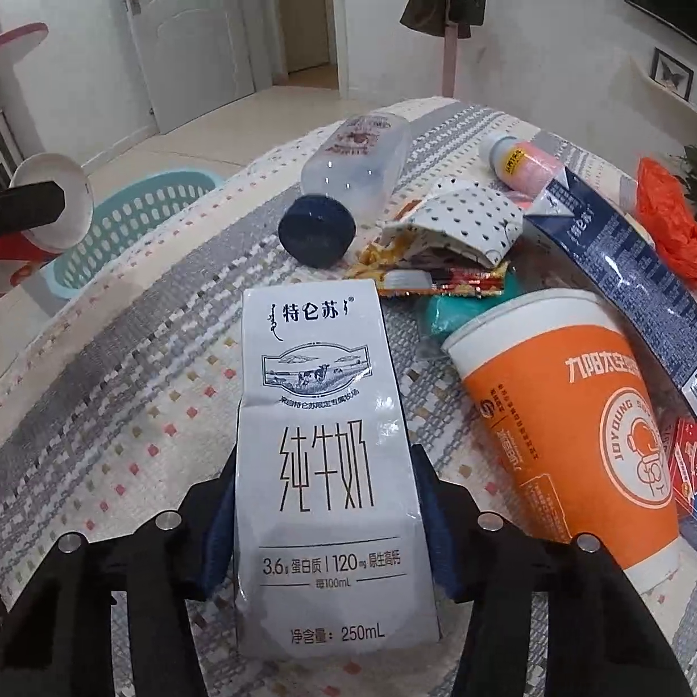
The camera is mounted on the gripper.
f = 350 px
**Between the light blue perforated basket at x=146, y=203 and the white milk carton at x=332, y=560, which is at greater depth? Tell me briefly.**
The light blue perforated basket, I'd say.

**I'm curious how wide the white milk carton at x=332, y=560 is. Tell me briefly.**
Roughly 5.1 cm.

